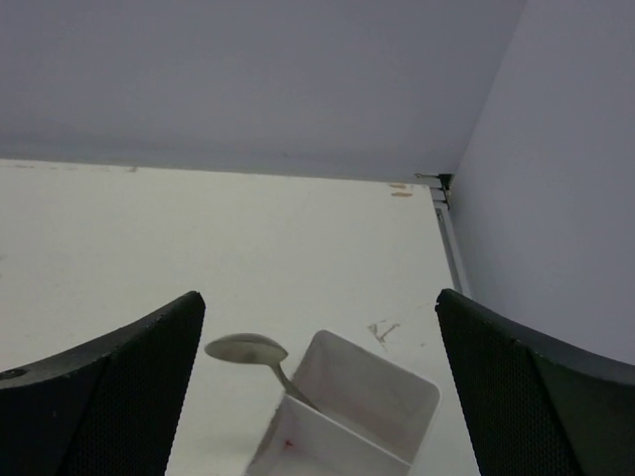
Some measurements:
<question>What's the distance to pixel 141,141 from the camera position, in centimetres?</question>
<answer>approx. 60.7 centimetres</answer>
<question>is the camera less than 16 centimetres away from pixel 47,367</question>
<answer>yes</answer>
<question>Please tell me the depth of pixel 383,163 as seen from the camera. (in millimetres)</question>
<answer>approx. 625 millimetres</answer>
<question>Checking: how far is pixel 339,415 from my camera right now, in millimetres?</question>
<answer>approx. 331 millimetres</answer>
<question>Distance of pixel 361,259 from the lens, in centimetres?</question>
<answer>approx. 49.8 centimetres</answer>
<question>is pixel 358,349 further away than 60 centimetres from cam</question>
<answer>no</answer>
